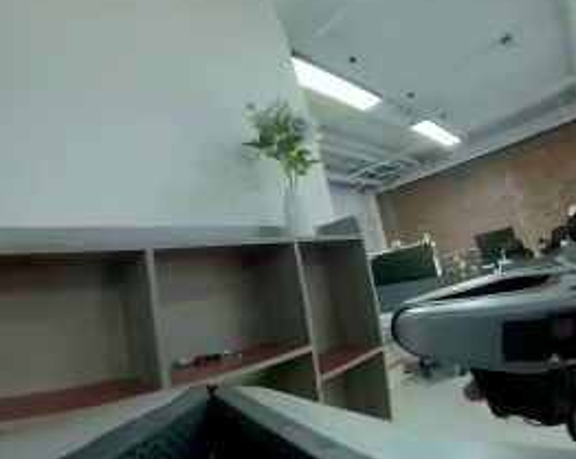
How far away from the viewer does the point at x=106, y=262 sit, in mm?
505 millimetres

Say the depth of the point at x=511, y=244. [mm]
4456 millimetres

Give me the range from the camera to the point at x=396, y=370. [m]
3.401 metres

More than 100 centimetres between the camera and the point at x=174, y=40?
no

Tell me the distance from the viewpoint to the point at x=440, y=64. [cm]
321.9 centimetres

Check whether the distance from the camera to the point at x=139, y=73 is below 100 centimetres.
yes

